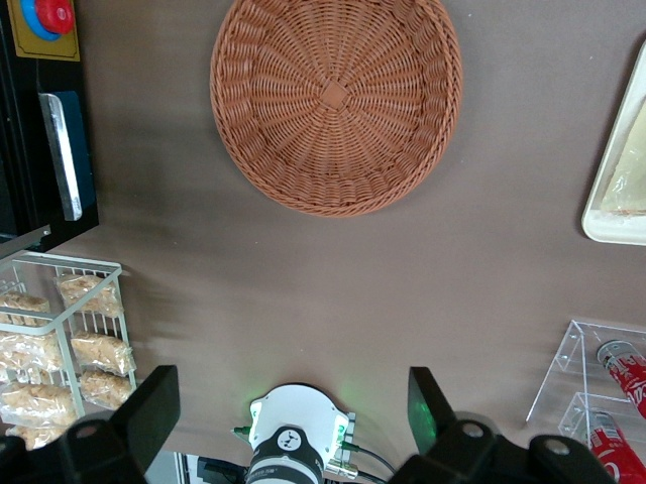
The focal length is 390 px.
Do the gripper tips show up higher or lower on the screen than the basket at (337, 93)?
lower

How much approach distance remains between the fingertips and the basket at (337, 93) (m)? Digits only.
0.360

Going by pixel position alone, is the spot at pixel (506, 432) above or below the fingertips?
below

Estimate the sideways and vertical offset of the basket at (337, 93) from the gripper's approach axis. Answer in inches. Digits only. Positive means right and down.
[1.1, -7.4]

